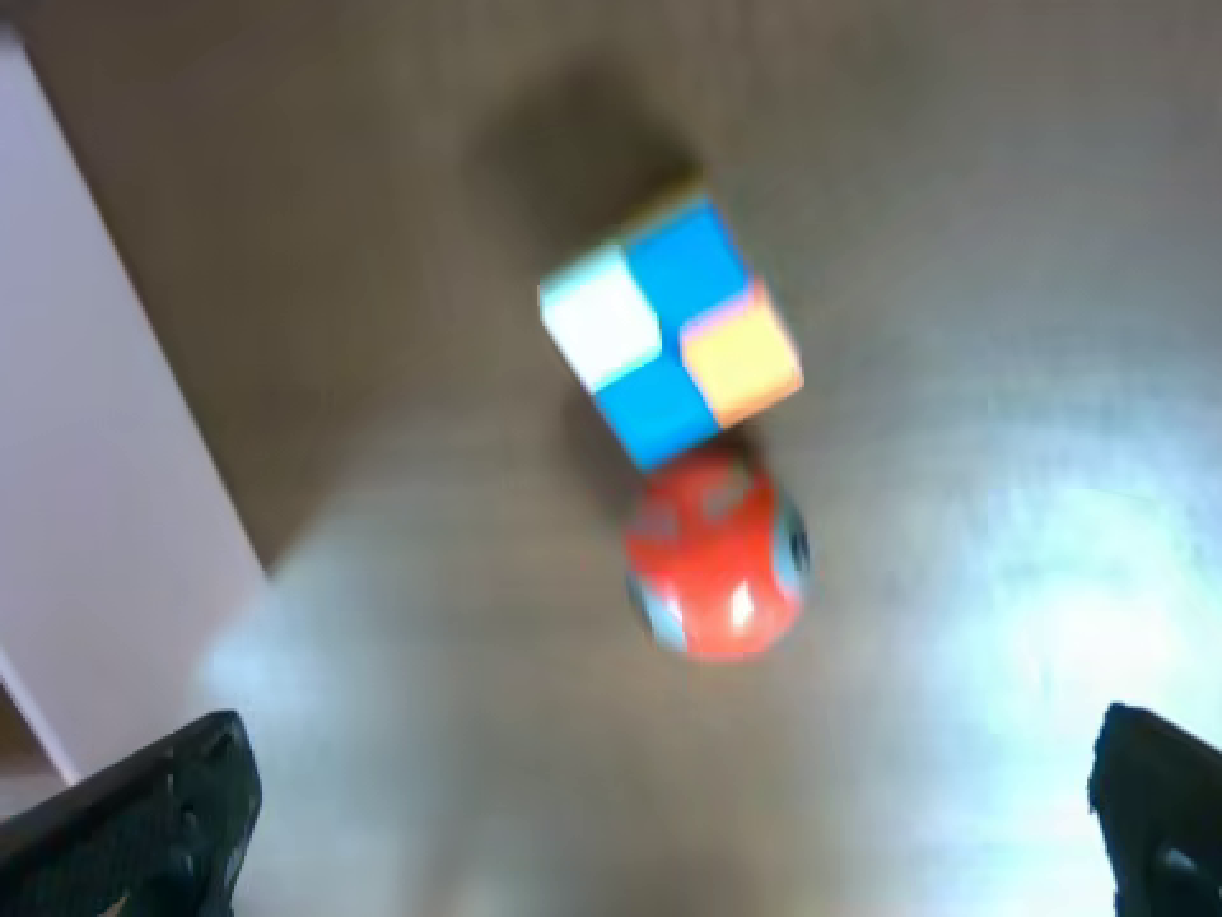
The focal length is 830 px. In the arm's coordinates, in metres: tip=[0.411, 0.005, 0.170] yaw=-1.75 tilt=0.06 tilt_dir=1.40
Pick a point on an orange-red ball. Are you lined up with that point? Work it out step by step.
Orange-red ball: at (714, 561)
Spot straight below the gripper: (686, 384)
Offset right in the picture ~ 0.009 m
Offset up in the picture ~ -0.052 m
Picture right, in the arm's axes = (cos(yaw), sin(yaw)) = (cos(-1.75), sin(-1.75)) = (-0.178, -0.984)
Picture up, in the arm's axes = (-sin(yaw), cos(yaw)) = (0.984, -0.178)
Move = offset right * picture right + offset up * picture up = 0.009 * (-0.178, -0.984) + (-0.052) * (0.984, -0.178) = (-0.053, 0.000) m
Goal = tip + move = (0.411, 0.005) + (-0.053, 0.000) = (0.358, 0.005) m
Length of the move = sqrt((-0.053)**2 + 0.000**2) = 0.053 m
Lined up (within 0.02 m)? 0.053 >= 0.02, so no
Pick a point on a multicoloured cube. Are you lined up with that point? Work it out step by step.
Multicoloured cube: at (668, 327)
Spot straight below the gripper: (686, 384)
Offset right in the picture ~ -0.005 m
Offset up in the picture ~ 0.014 m
Picture right, in the arm's axes = (cos(yaw), sin(yaw)) = (cos(-1.75), sin(-1.75)) = (-0.178, -0.984)
Picture up, in the arm's axes = (-sin(yaw), cos(yaw)) = (0.984, -0.178)
Move = offset right * picture right + offset up * picture up = -0.005 * (-0.178, -0.984) + 0.014 * (0.984, -0.178) = (0.015, 0.002) m
Goal = tip + move = (0.411, 0.005) + (0.015, 0.002) = (0.426, 0.007) m
Length of the move = sqrt(0.015**2 + 0.002**2) = 0.015 m
Lined up (within 0.02 m)? 0.015 < 0.02, so yes
